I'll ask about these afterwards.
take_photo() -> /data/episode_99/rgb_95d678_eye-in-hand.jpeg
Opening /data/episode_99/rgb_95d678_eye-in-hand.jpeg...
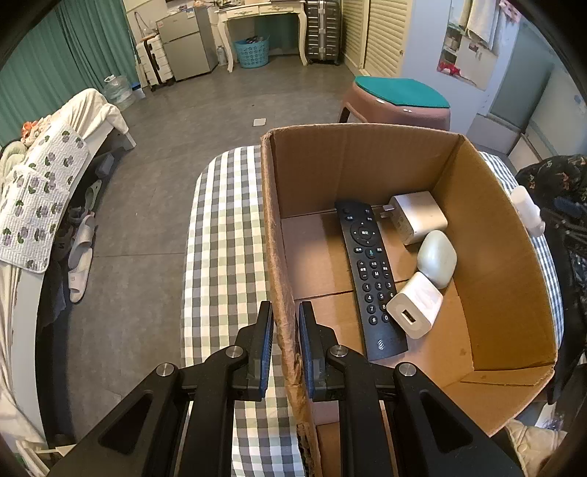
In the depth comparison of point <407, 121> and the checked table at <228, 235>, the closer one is the checked table at <228, 235>.
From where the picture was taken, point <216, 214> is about 10.0 inches away.
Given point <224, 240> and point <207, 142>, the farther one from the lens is point <207, 142>.
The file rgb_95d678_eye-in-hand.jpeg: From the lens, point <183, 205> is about 36.2 inches away.
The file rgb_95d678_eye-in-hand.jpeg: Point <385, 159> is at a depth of 6.6 inches.
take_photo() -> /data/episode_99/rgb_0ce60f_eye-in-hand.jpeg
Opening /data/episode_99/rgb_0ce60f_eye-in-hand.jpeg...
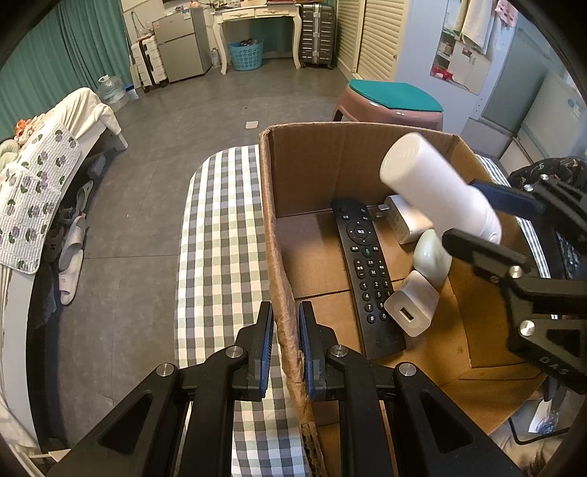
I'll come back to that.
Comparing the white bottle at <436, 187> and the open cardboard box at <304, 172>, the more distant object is the open cardboard box.
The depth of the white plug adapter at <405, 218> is 7.6 inches.
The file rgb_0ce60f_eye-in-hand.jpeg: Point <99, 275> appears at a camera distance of 30.2 inches.
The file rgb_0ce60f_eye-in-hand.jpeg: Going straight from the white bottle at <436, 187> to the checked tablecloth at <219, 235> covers 8.1 inches.
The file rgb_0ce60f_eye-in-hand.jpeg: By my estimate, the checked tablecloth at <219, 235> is 9.2 inches from the camera.
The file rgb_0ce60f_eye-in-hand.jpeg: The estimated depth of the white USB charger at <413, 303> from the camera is 5.5 inches.
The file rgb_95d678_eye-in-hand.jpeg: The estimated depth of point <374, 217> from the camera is 8.0 inches.
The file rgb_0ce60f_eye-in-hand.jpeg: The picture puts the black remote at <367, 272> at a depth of 7.1 inches.
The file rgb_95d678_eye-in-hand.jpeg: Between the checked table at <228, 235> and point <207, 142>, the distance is 44.2 inches.
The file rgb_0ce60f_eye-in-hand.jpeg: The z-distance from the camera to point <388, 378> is 2.6 inches.
